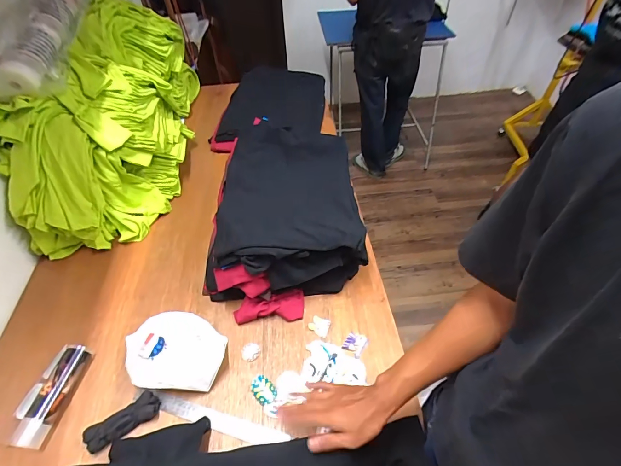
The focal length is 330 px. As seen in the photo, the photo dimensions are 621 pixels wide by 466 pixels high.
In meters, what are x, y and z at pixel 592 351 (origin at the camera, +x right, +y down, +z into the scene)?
(0.204, 0.086, 0.239)

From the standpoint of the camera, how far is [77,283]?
0.856 m

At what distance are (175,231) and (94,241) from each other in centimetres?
20.1

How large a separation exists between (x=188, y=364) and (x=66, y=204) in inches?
19.47

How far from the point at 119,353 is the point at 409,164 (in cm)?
214.3

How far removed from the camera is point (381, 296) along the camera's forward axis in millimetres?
807

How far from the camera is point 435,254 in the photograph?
6.027 ft

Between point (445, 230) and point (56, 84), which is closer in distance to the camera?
point (56, 84)

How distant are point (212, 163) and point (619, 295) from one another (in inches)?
44.28

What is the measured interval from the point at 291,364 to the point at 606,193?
24.37 inches

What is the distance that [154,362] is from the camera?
68.8cm

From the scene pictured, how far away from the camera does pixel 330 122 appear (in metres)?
1.266

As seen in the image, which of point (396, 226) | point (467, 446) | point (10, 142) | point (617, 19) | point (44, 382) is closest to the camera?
point (467, 446)

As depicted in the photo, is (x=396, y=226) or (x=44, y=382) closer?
(x=44, y=382)

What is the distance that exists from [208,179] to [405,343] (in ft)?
3.773

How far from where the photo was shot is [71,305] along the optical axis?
2.695 ft

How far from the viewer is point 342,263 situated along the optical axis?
28.50 inches

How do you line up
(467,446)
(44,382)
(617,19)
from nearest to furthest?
(467,446), (44,382), (617,19)

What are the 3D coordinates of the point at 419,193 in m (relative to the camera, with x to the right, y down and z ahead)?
(0.714, -0.258, 2.172)

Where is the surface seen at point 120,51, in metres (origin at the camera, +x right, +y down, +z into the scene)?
(-0.577, -0.551, 1.006)

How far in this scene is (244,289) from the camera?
724mm

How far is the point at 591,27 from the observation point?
138.7cm

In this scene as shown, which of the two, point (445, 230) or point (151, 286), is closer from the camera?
point (151, 286)
